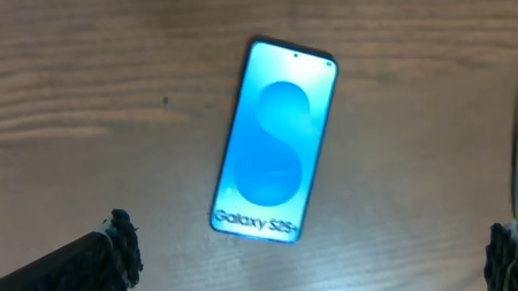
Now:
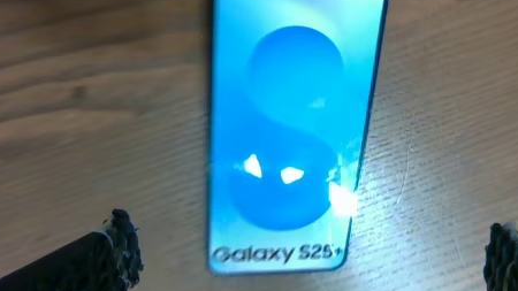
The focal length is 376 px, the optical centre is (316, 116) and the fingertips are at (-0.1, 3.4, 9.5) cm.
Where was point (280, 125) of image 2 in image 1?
[271, 136]
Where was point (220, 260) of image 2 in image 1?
[219, 219]
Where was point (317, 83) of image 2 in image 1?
[294, 113]
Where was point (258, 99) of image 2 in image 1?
[260, 119]
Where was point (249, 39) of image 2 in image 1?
[260, 85]
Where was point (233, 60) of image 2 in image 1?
[250, 95]
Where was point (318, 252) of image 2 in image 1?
[282, 227]
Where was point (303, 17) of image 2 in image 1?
[291, 78]
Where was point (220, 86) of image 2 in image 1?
[241, 108]
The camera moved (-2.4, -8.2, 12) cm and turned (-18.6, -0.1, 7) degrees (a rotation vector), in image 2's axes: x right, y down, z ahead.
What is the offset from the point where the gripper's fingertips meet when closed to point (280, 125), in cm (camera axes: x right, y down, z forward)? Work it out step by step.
Same point in image 1: (271, 136)
Lens distortion: small
With the camera's turn undone = (271, 136) rotated by (18.6, 0.1, -7) degrees = (265, 17)
Shift in y = 17 - 125 = -108 px
Pixels from centre = 17 - 116 = -99 px
Depth = (focal length * move down - pixels from centre * move ahead) / shift = (376 * (-8.2) - (-99) * 12) / (-108) = (-3083.2 - (-1188)) / (-108) = -1895.2 / (-108) = 17.5 cm
Right of the camera = (x - centre x) * depth / focal length = (280 - 316) * 17.5 / 376 = -1.7 cm
Down from the camera = (y - centre y) * depth / focal length = (125 - 116) * 17.5 / 376 = 0.4 cm
Offset = (right, down, depth) - fingertips = (-1.7, 0.4, 17.5) - (-0.1, 3.4, 9.5) = (-1.6, -3.0, 8.0) cm
Would the fingertips close on that exact spot? no
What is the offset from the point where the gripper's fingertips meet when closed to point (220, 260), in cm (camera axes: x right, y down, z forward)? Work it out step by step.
Same point in image 1: (219, 219)
Lens distortion: small
With the camera's turn undone = (219, 219) rotated by (18.6, 0.1, -7) degrees = (229, 105)
Shift in y = 105 - 260 = -155 px
Pixels from centre = 105 - 116 = -11 px
Depth = (focal length * move down - pixels from centre * move ahead) / shift = (376 * (-8.2) - (-11) * 12) / (-155) = (-3083.2 - (-132)) / (-155) = -2951.2 / (-155) = 19.0 cm
Right of the camera = (x - centre x) * depth / focal length = (220 - 316) * 19.0 / 376 = -4.9 cm
Down from the camera = (y - centre y) * depth / focal length = (260 - 116) * 19.0 / 376 = 7.3 cm
Offset = (right, down, depth) - fingertips = (-4.9, 7.3, 19.0) - (-0.1, 3.4, 9.5) = (-4.8, 3.9, 9.5) cm
Would the fingertips close on that exact spot? no
